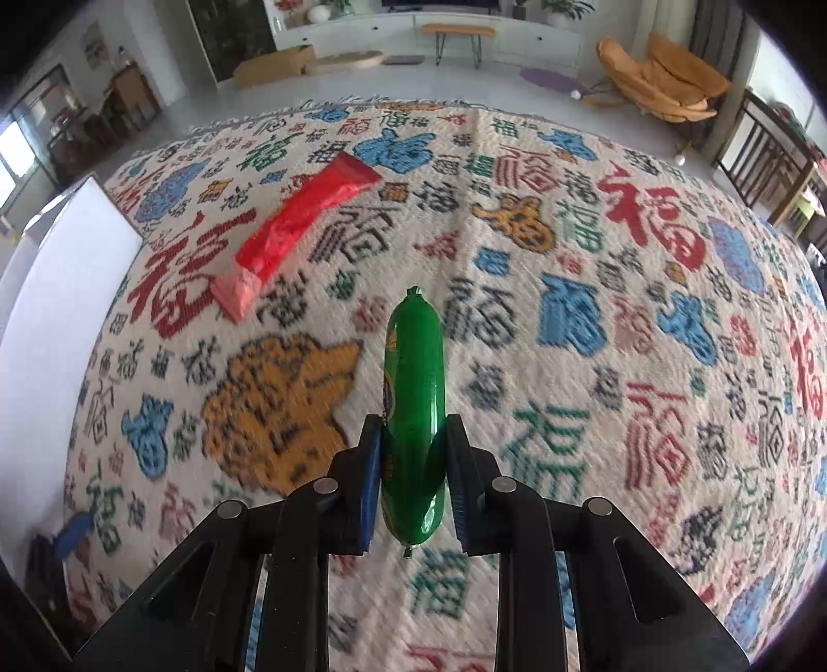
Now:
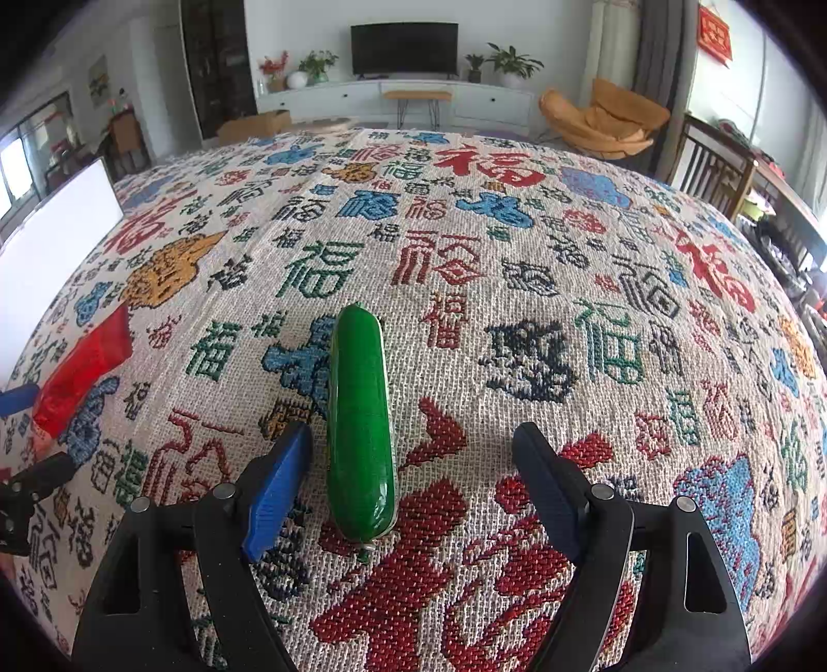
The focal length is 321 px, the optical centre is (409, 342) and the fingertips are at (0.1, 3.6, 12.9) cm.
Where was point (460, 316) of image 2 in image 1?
[670, 519]
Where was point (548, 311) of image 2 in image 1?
[720, 497]
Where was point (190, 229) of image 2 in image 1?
[279, 313]
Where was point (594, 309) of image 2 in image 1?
[742, 482]
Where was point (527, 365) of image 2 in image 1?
[695, 550]
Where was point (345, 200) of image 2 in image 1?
[536, 299]
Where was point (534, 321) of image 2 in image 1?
[709, 508]
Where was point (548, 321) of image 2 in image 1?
[717, 507]
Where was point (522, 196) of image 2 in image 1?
[700, 293]
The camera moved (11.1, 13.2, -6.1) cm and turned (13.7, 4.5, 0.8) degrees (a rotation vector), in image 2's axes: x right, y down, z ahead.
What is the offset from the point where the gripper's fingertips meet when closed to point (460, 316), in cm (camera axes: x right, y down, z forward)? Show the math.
Same point in image 1: (670, 519)
Lens distortion: too large to triangulate
Depth by eye ≈ 15.8 cm
Right of the camera = (x − centre x) × depth ÷ focal length = (460 − 409) × 15.8 ÷ 321 = 2.5 cm
Down from the camera = (y − centre y) × depth ÷ focal length = (316 − 342) × 15.8 ÷ 321 = -1.3 cm
Offset = (right, down, depth) − fingertips = (2.5, -1.3, 15.8) − (0.1, 3.6, 12.9) = (2.4, -4.9, 2.9) cm
Between the fingers? no
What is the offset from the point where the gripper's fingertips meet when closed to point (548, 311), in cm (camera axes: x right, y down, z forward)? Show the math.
Same point in image 1: (720, 497)
Lens distortion: too large to triangulate
Depth by eye ≈ 15.8 cm
Right of the camera ≈ 7.4 cm
Down from the camera ≈ -1.6 cm
Offset = (right, down, depth) − fingertips = (7.4, -1.6, 15.8) − (0.1, 3.6, 12.9) = (7.3, -5.2, 2.9) cm
Between the fingers? no
